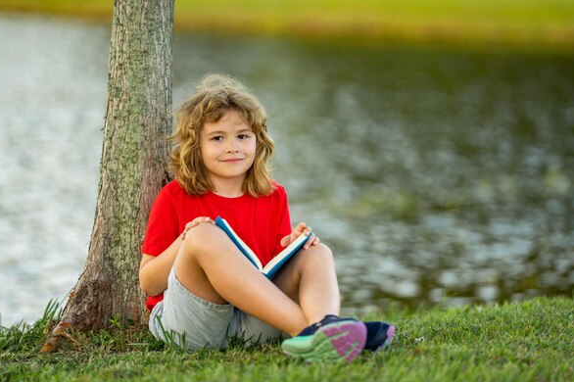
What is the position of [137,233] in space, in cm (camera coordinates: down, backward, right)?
(25, -1054, -87)

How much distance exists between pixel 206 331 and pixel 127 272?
72.5 inches

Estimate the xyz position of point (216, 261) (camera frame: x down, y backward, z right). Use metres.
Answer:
(0.32, -8.19, -0.32)

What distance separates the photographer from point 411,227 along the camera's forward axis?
24.8 m

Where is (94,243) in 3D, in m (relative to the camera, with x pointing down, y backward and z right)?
(0.31, -10.63, -1.13)

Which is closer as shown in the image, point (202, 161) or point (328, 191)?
point (202, 161)

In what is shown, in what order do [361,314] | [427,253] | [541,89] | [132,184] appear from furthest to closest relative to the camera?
[541,89] → [427,253] → [361,314] → [132,184]

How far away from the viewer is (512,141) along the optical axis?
3667 cm

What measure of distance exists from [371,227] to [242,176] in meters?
15.1

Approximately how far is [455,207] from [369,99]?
18435 millimetres

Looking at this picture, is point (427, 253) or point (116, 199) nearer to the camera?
point (116, 199)

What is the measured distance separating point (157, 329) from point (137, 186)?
52.5 inches

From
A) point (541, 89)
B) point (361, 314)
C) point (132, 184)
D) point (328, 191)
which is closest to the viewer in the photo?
point (132, 184)

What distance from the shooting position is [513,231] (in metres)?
24.8

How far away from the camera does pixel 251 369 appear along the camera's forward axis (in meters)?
7.71

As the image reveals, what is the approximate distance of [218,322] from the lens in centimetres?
876

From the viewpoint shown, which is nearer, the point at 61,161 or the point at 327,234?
the point at 327,234

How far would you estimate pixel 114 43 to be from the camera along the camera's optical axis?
420 inches

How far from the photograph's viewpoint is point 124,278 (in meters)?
10.6

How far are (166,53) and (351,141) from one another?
82.4 feet

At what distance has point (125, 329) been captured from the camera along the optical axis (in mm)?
10465

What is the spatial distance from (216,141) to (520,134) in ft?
94.8

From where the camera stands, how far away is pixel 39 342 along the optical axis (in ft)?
34.6
